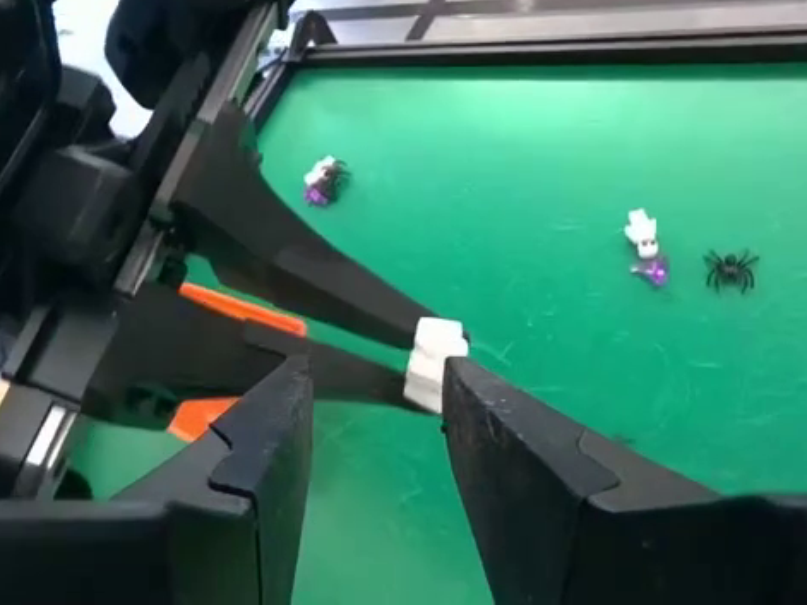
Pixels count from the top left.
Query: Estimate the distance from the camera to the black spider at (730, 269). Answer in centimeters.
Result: About 34.7 cm
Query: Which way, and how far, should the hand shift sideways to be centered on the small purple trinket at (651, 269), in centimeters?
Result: 19.8 cm right
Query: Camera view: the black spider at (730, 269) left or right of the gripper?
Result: Right
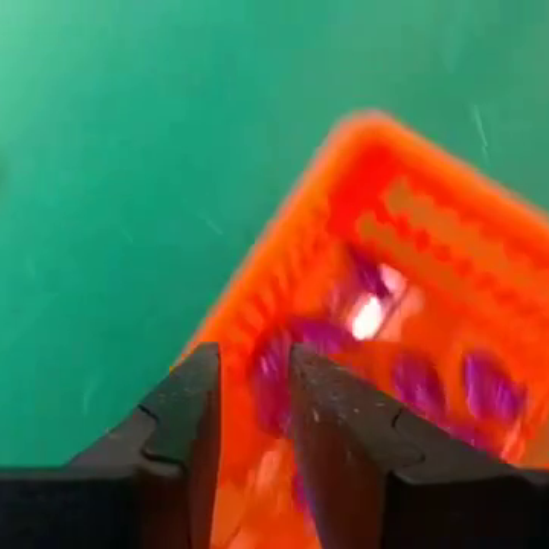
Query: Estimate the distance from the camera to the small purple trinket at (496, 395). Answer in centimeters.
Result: About 15.8 cm
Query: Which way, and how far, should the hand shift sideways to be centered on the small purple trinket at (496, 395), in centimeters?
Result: 8.2 cm right
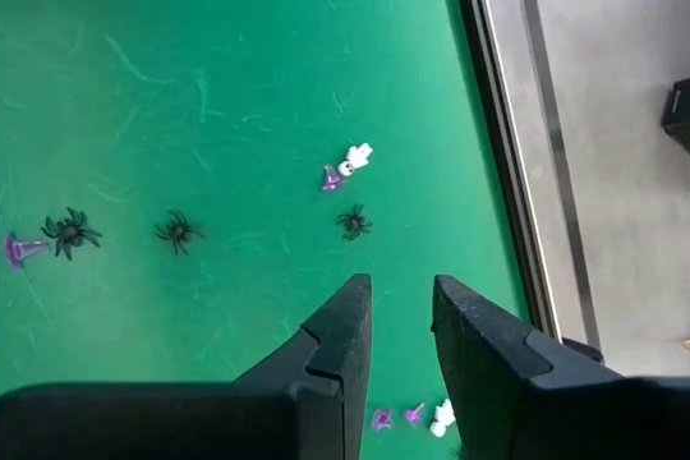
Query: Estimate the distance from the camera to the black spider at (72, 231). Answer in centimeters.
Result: About 28.3 cm
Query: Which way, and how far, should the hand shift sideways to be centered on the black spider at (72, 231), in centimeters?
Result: 21.7 cm left
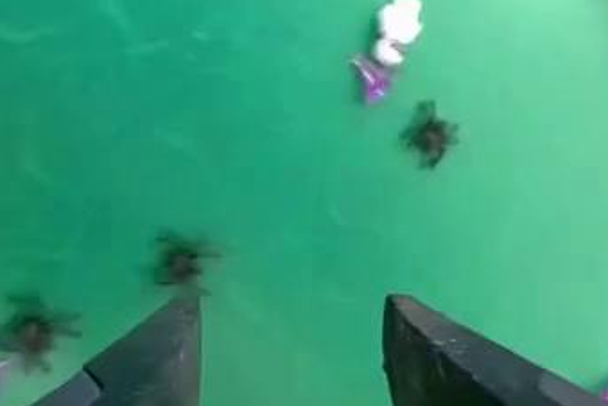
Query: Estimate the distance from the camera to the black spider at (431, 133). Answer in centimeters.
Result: About 30.1 cm
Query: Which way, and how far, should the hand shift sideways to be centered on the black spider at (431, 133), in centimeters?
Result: 8.2 cm right
